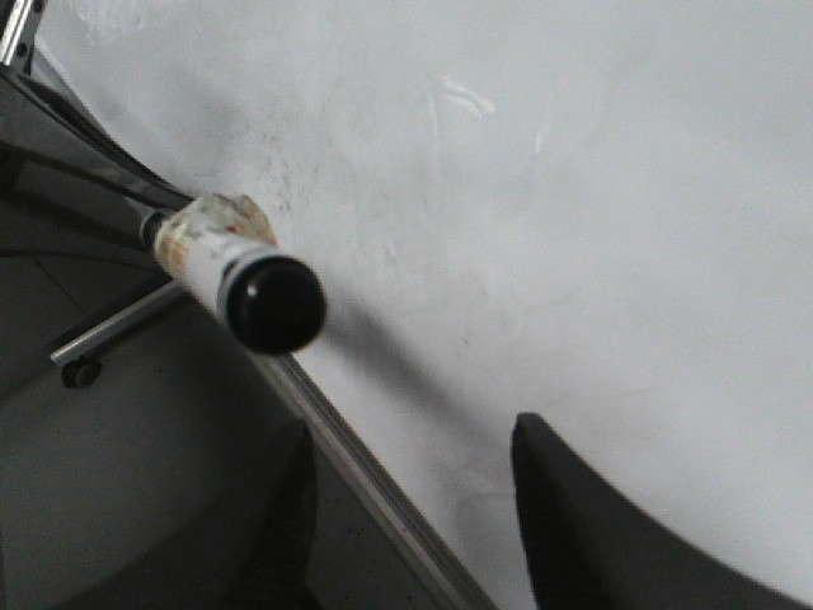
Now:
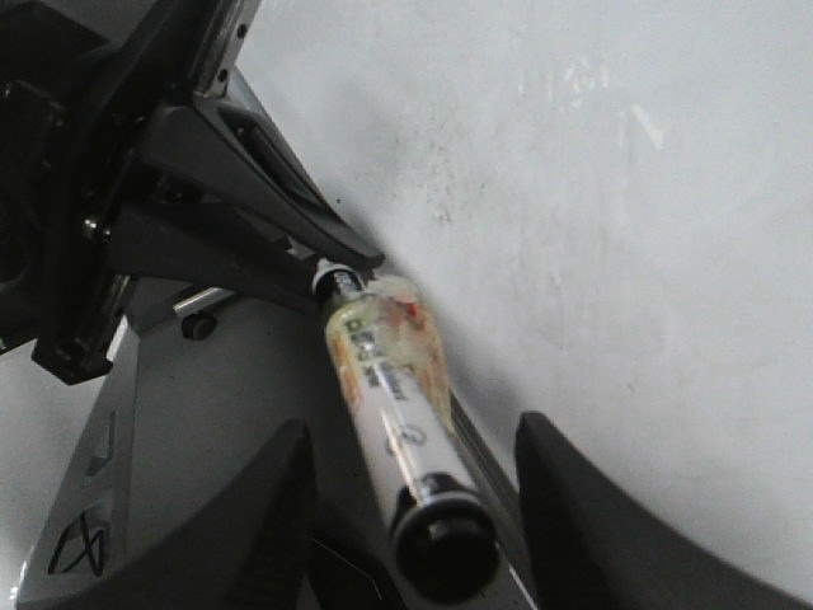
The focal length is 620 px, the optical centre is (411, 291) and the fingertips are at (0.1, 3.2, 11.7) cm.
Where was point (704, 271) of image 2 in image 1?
[512, 222]
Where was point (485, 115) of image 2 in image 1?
[309, 100]
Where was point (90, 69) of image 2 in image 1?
out of view
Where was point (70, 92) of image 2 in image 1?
out of view
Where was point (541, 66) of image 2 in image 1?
[352, 47]
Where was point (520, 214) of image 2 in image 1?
[351, 192]
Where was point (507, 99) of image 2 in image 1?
[326, 82]
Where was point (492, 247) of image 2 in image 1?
[331, 228]
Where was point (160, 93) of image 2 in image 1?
out of view
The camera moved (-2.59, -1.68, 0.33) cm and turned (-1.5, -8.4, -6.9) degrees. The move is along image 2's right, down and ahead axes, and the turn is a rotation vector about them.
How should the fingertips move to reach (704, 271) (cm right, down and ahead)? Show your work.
Same point in image 1: (512, 222)
Lens distortion: small
Without the rotation = (512, 222) rotated by (1.5, 8.4, 6.9) degrees = (618, 221)
Disparity in x = 618 - 704 = -86 px
Pixels from centre = 618 - 411 = 207 px
Depth = (focal length · move right - pixels from centre · move ahead) / disparity = (620 · (-2.59) - 207 · 0.33) / (-86) = (-1605.8 - 68.31) / (-86) = -1674.11 / (-86) = 19.5 cm
Right of the camera = (x - centre x) · depth / focal length = (704 - 411) · 19.5 / 620 = 9.2 cm
Down from the camera = (y - centre y) · depth / focal length = (271 - 291) · 19.5 / 620 = -0.6 cm
Offset = (right, down, depth) - fingertips = (9.2, -0.6, 19.5) - (0.1, 3.2, 11.7) = (9.1, -3.8, 7.8) cm
Between the fingers? no
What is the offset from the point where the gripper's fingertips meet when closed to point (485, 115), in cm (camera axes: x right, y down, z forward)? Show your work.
Same point in image 1: (309, 100)
Lens distortion: small
Without the rotation = (309, 100) rotated by (1.5, 8.4, 6.9) degrees = (425, 79)
Disparity in x = 425 - 485 = -60 px
Pixels from centre = 425 - 411 = 14 px
Depth = (focal length · move right - pixels from centre · move ahead) / disparity = (620 · (-2.59) - 14 · 0.33) / (-60) = (-1605.8 - 4.62) / (-60) = -1610.42 / (-60) = 26.8 cm
Right of the camera = (x - centre x) · depth / focal length = (485 - 411) · 26.8 / 620 = 3.2 cm
Down from the camera = (y - centre y) · depth / focal length = (115 - 291) · 26.8 / 620 = -7.6 cm
Offset = (right, down, depth) - fingertips = (3.2, -7.6, 26.8) - (0.1, 3.2, 11.7) = (3.1, -10.8, 15.1) cm
Between the fingers? no
